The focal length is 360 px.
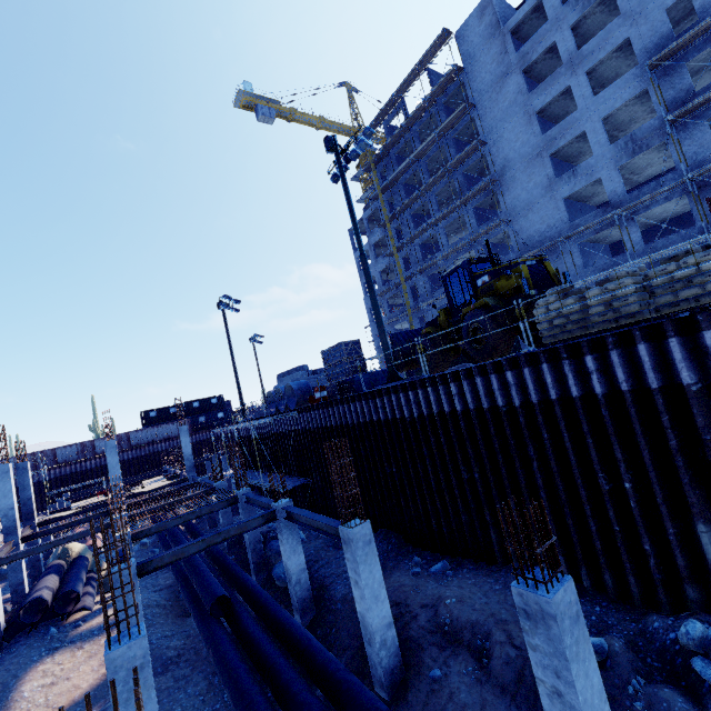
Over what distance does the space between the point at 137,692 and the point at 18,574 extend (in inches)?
1007

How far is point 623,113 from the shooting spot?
27.7 m

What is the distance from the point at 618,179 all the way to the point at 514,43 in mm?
17229

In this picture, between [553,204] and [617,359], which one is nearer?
[617,359]

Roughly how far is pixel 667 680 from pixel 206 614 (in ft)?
40.6

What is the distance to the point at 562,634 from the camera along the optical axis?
4.67 metres

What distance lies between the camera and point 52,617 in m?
17.5

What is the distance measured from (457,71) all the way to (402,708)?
44401mm

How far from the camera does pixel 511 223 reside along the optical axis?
3338 cm

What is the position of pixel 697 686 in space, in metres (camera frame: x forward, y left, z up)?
(5.89, -5.66, -5.47)

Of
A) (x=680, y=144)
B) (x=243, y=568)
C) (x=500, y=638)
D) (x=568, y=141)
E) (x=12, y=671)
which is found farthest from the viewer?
(x=568, y=141)

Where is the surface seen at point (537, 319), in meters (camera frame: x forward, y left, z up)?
(9.91, -5.07, 1.01)

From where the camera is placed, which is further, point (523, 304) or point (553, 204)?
point (553, 204)

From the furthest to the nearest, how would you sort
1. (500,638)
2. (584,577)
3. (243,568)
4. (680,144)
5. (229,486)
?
(229,486), (680,144), (243,568), (584,577), (500,638)

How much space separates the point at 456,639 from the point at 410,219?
4216cm

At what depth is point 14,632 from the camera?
52.3ft

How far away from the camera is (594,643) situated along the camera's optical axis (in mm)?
6852

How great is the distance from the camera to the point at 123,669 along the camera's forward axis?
19.6 ft

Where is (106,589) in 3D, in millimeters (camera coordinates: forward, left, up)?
(20516, 14393, -13495)

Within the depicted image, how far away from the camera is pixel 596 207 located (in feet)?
113

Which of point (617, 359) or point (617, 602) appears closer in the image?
point (617, 359)

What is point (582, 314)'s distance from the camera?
8969mm

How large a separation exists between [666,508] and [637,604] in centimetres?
250
